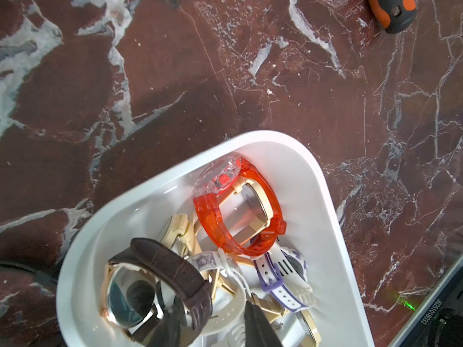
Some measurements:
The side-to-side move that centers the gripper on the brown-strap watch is 0.036m to the left.
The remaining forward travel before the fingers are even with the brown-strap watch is 0.034m.
